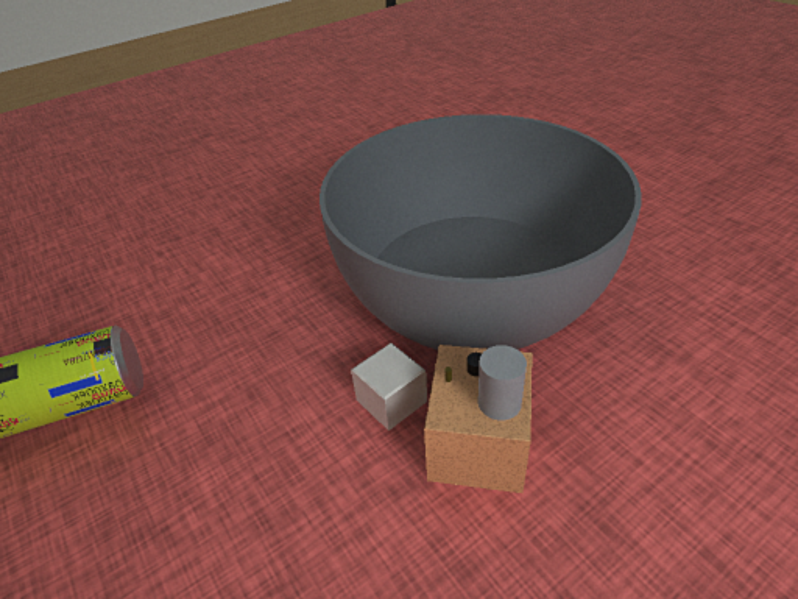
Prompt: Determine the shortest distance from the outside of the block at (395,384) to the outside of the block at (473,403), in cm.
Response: 0.9

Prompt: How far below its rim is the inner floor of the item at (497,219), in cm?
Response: 9.0

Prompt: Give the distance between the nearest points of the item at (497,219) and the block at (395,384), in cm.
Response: 1.4

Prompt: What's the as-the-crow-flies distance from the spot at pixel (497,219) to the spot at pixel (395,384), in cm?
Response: 24.1

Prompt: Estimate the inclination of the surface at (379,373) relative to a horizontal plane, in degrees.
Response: 0

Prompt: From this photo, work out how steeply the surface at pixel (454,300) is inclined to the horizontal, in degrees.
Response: 87

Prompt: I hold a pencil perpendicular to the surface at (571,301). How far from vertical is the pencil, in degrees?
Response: 81

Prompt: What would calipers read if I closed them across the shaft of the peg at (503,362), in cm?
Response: 2.5

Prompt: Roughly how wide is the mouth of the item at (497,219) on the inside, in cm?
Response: 22.5

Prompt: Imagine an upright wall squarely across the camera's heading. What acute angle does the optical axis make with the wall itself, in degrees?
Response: 48

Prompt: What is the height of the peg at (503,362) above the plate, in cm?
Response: 3.4

